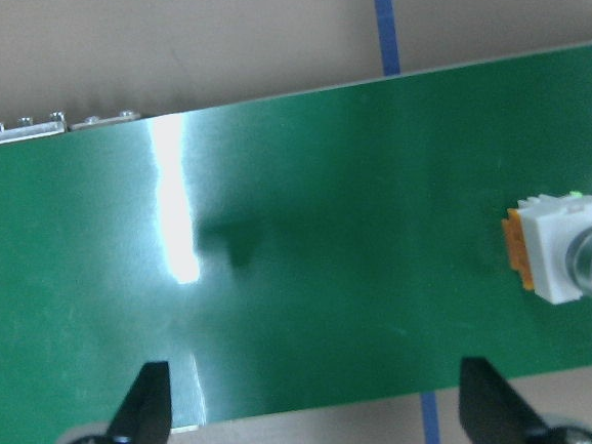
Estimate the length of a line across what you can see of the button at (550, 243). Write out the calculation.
Real size: about 4.8 cm
Endpoints: (550, 196), (550, 303)
Size in the image = 303 - 196 = 107 px
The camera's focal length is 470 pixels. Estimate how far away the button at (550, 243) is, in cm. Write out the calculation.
Depth = focal length * real size / size in the image = 470 * 4.8 / 107 = 21.1 cm
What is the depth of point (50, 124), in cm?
22.1
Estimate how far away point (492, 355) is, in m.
0.237
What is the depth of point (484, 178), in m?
0.224
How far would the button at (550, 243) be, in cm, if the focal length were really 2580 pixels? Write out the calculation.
Depth = focal length * real size / size in the image = 2580 * 4.8 / 107 = 115.7 cm
